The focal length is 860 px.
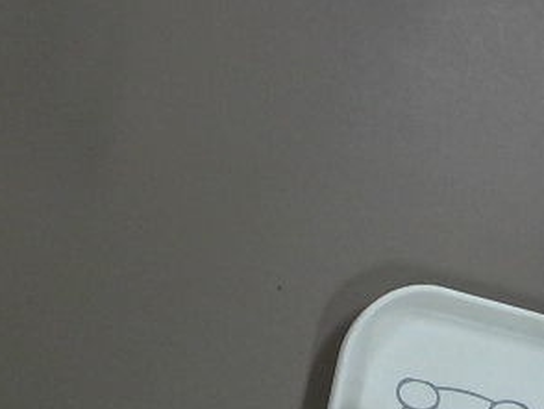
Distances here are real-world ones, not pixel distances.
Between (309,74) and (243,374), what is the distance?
4.69 inches

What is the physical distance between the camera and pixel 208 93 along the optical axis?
0.33 meters

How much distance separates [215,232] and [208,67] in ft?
0.21

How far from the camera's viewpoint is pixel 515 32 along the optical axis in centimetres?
37.0

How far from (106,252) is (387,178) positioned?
0.11 meters

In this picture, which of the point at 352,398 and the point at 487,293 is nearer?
the point at 352,398

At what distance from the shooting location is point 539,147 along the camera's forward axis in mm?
366

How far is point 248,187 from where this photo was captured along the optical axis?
331 millimetres

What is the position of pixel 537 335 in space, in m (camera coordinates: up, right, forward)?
(-0.055, 0.110, 0.351)

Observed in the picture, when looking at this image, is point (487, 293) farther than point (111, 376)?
Yes

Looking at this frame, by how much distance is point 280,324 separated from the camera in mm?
327

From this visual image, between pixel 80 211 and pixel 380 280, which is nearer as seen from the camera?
pixel 80 211

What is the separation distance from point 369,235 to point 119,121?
0.10 meters

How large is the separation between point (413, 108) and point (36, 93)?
14.7 cm

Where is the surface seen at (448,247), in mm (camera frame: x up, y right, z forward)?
(-18, 72, 349)

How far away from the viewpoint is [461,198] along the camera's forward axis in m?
0.35

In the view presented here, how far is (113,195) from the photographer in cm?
31.8

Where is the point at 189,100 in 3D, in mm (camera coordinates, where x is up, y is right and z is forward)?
(39, -31, 329)

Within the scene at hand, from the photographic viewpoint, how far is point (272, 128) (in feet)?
1.10

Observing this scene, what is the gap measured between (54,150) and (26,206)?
22mm

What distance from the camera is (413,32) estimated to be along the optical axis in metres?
0.36
